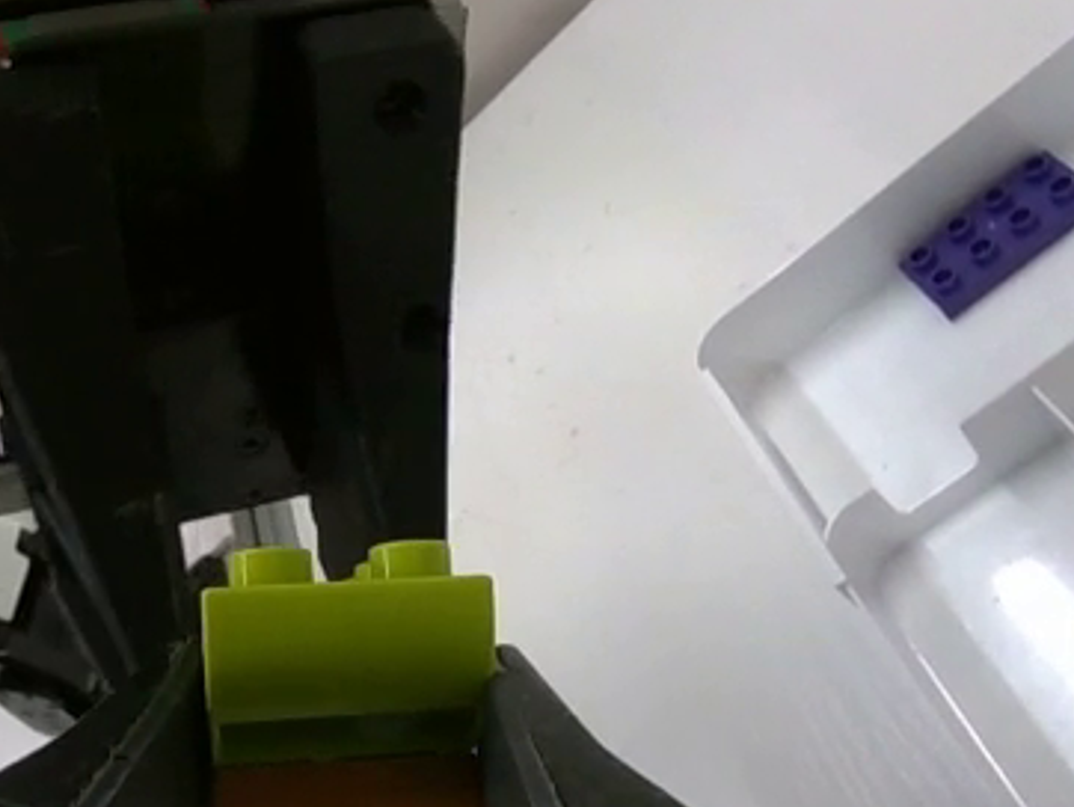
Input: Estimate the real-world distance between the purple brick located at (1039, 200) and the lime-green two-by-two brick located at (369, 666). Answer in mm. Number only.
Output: 397
